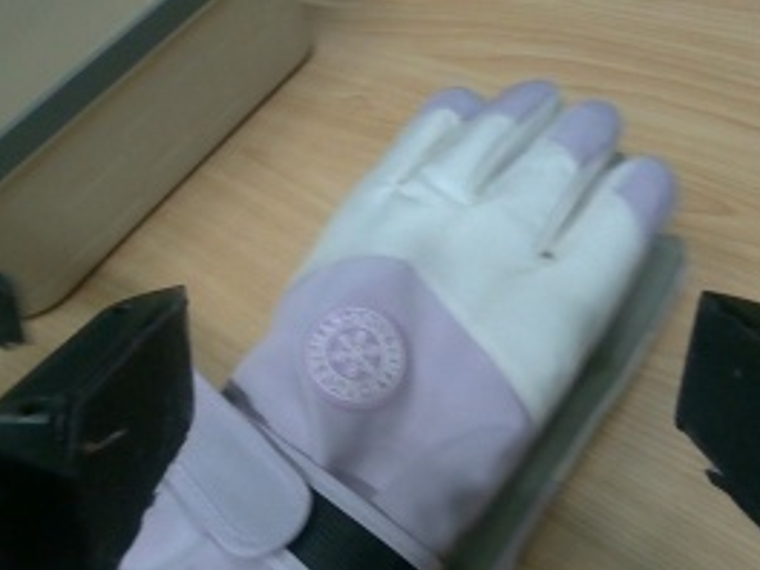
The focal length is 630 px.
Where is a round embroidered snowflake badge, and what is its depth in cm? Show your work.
Location: (355, 344)
Edges: (306, 356), (404, 356)
Apparent size = 404 - 306 = 98 px
True size ≈ 2.8 cm
Distance = focal length * true size / apparent size = 630 * 2.8 / 98 = 18.0 cm
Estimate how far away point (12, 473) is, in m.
0.062
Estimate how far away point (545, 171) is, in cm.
20.1
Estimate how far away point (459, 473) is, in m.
0.159
